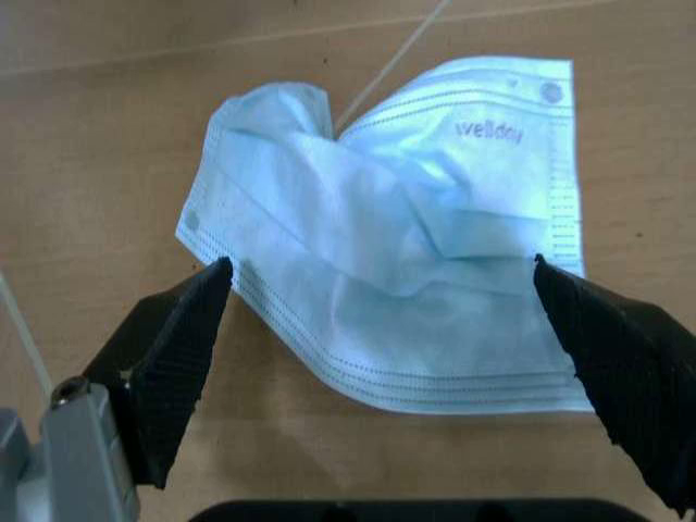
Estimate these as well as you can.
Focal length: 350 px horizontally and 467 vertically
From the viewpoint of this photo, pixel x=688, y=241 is 12.4 cm away.
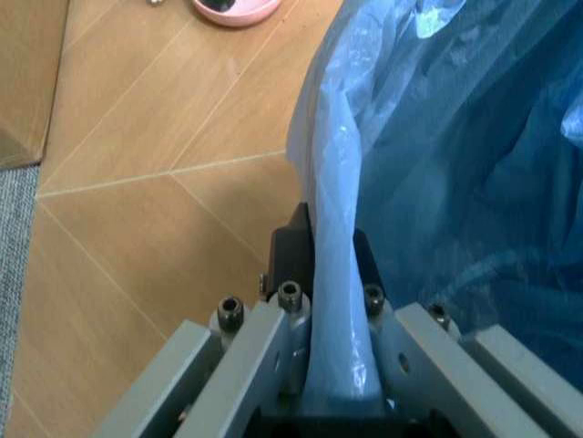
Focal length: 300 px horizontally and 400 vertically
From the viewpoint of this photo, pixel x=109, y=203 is 43.9 cm away.
